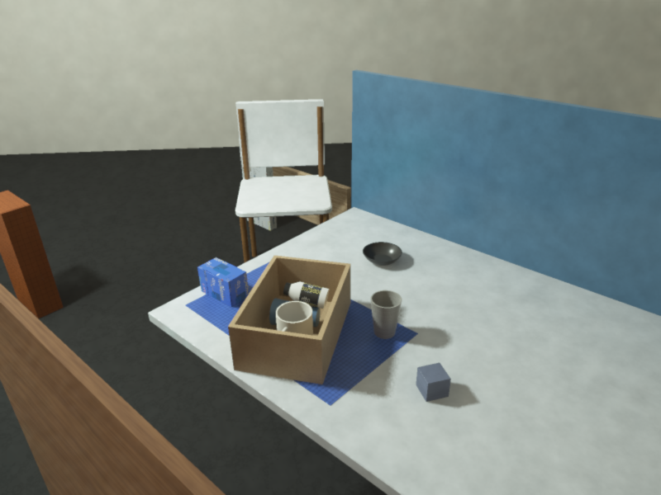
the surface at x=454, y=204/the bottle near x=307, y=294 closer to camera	The bottle near x=307, y=294
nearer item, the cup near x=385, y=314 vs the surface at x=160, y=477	The surface at x=160, y=477
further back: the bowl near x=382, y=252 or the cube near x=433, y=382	The bowl
